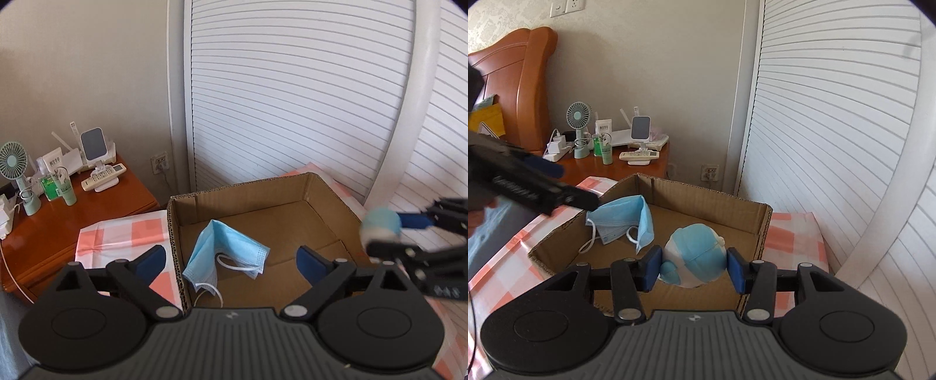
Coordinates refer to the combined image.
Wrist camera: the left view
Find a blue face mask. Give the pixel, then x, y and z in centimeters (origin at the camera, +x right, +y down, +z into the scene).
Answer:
(225, 248), at (-0.9, 7.0, 28.4)

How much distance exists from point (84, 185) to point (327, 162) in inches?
24.94

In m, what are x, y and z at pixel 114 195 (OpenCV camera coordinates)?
(-0.304, -0.003, 0.506)

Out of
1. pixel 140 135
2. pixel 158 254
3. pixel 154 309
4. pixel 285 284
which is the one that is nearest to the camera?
pixel 154 309

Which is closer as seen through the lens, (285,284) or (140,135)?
(285,284)

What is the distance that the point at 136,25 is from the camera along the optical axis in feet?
1.77

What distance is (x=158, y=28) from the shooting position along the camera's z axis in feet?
1.98

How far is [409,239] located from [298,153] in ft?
1.19

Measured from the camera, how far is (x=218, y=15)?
0.52m

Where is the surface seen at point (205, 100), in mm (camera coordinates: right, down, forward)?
(-98, -356, 754)

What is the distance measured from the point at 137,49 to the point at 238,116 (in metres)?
0.46

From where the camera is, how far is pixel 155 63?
68.9cm

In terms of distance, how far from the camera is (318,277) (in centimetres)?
10.8

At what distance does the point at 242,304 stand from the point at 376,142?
1.352 ft

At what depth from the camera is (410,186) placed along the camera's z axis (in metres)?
0.33

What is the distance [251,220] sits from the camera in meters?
0.36

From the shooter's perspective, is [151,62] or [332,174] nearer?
[332,174]

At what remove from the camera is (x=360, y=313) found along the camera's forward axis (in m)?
0.05
